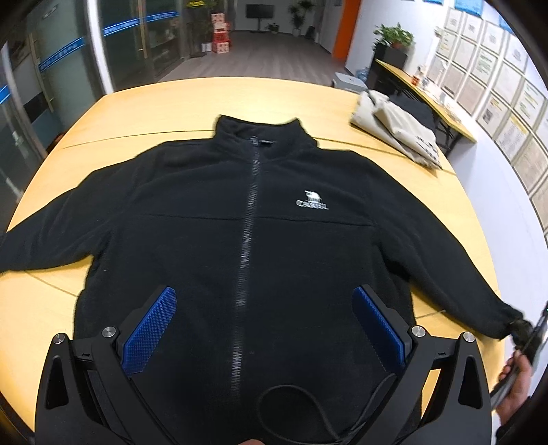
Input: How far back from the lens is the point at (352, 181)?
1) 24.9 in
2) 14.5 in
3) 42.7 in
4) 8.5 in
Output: 2)
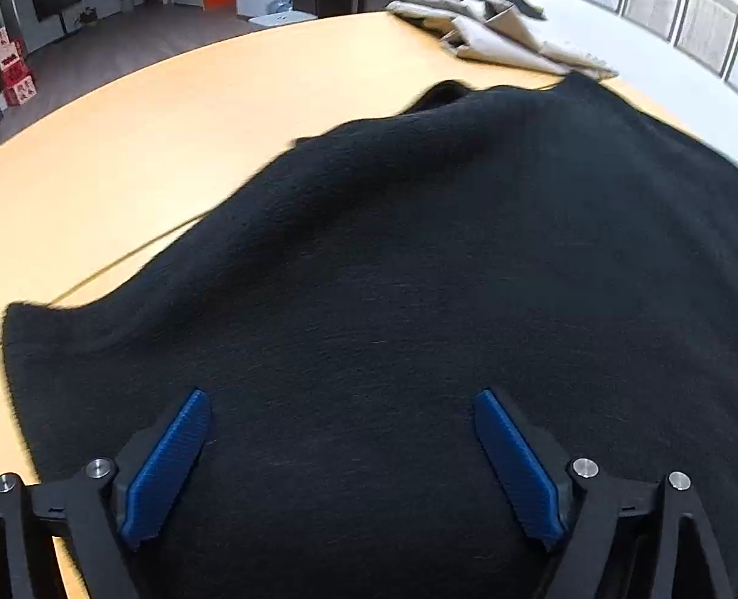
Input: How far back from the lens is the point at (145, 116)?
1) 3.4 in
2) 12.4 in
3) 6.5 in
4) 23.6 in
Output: 2)
